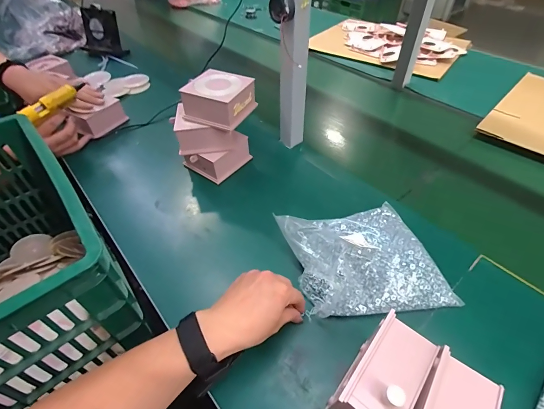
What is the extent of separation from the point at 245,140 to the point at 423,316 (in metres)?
0.444

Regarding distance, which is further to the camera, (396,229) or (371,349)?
(396,229)

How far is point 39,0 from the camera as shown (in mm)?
1140

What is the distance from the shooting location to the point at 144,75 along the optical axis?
961 millimetres

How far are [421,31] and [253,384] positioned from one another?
87.5cm

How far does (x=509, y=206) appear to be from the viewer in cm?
55.6

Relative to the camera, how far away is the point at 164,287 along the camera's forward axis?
0.538m

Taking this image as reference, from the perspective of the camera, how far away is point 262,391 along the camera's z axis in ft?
1.239

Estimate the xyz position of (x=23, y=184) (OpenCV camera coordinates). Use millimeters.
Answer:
(-529, -42, 652)

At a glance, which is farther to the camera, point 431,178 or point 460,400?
point 431,178

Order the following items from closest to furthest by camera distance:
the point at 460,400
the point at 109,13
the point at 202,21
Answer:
the point at 460,400 < the point at 109,13 < the point at 202,21

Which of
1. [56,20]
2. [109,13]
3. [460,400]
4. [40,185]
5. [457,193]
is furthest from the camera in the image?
[56,20]

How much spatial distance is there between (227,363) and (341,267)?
8.09 inches

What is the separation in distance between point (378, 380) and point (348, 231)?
0.774 ft

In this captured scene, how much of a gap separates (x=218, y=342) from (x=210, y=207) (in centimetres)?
29.9

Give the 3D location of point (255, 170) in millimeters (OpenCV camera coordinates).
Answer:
(-36, -71, 649)

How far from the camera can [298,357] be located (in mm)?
402

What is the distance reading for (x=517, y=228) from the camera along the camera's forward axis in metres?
0.529

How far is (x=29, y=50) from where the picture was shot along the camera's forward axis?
108.9cm

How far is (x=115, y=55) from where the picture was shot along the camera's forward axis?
106.4 centimetres

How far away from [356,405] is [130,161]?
0.671m

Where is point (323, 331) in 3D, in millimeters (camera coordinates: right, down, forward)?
(72, 176, 424)
